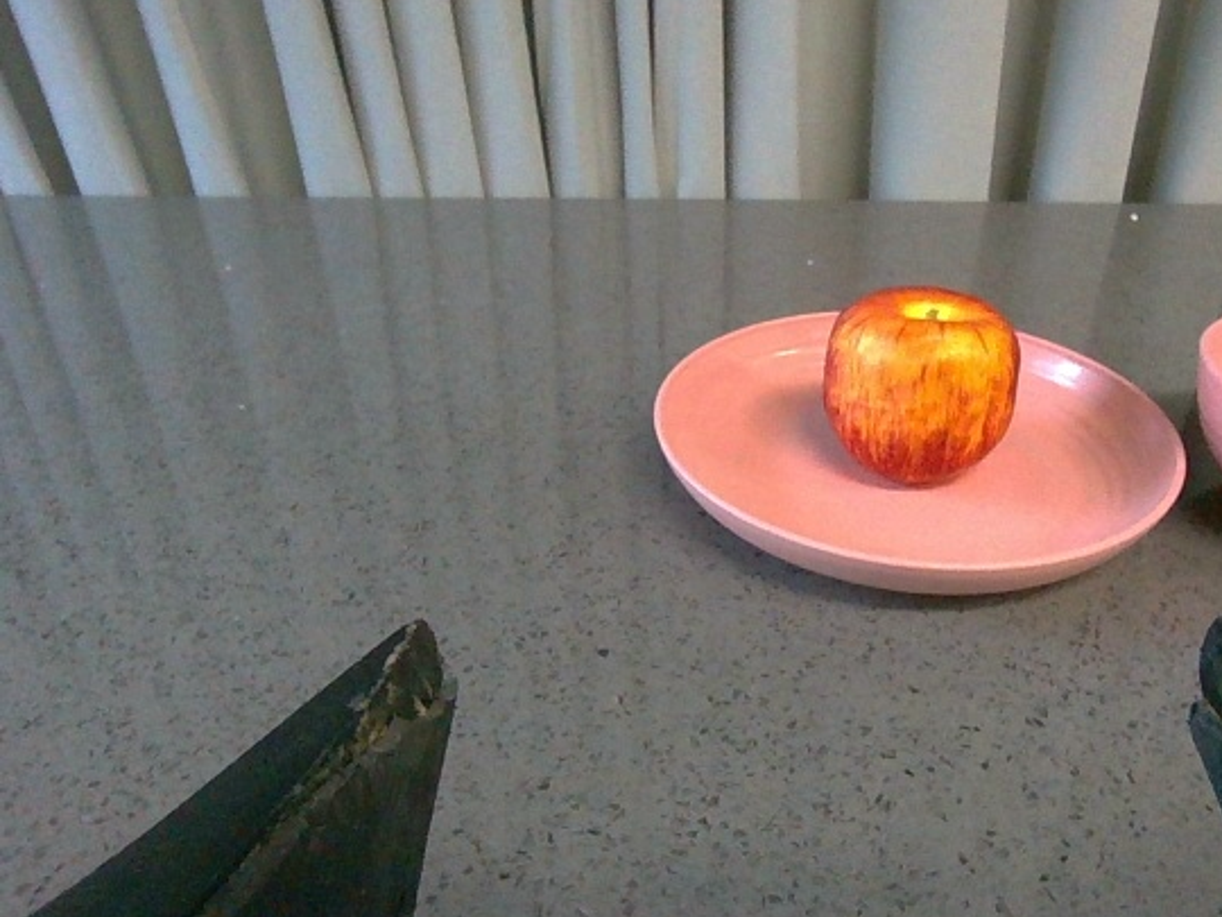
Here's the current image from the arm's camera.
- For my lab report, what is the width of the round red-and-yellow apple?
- Around 0.064 m
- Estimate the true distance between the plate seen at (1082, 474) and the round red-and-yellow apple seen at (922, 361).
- Around 0.087 m
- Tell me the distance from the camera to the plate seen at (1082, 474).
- Around 0.331 m
